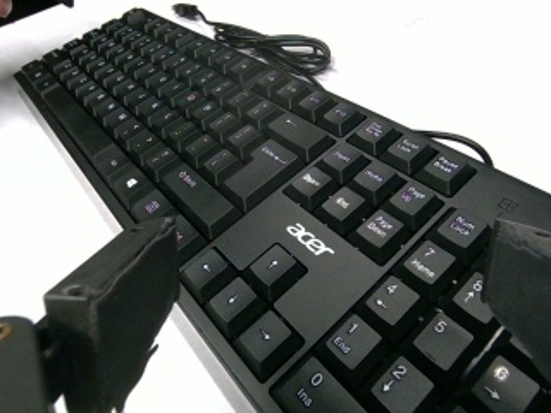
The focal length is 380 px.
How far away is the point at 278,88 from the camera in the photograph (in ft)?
0.714

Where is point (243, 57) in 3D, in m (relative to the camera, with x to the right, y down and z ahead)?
(-0.021, -0.098, 0.246)

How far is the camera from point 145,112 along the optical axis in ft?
0.757

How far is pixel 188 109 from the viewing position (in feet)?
0.729

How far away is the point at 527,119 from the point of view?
0.591ft

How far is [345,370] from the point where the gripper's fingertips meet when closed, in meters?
0.044

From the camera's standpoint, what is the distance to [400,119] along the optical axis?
20.2 cm

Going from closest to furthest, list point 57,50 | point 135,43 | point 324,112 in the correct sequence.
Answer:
1. point 324,112
2. point 135,43
3. point 57,50

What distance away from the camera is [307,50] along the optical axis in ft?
0.900

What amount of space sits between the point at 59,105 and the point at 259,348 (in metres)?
0.235

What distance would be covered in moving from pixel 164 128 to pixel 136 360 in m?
0.164

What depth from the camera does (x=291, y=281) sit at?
13.8 cm

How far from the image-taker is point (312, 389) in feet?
0.363

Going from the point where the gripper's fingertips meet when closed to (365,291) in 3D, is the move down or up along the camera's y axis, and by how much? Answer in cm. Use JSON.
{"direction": "down", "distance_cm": 2.3}

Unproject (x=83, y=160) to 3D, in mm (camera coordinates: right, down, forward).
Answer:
(-111, -26, 222)

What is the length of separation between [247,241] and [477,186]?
9.3cm

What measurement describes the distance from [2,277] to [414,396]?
0.651 feet

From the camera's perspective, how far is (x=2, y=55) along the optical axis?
0.395m

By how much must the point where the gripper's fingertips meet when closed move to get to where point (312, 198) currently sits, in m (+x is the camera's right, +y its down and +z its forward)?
(0.002, -0.010, 0.045)

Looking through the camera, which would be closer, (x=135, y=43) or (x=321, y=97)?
(x=321, y=97)

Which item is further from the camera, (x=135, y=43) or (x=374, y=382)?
(x=135, y=43)

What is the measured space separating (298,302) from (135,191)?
0.103m

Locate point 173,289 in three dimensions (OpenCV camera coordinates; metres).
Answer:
(-0.023, 0.019, 0.087)

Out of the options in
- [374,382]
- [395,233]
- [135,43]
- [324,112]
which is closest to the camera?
[374,382]

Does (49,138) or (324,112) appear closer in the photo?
(324,112)

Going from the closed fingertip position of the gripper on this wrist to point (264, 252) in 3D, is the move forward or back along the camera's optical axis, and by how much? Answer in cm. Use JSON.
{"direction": "forward", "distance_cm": 3.7}

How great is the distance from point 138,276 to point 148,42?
10.85 inches
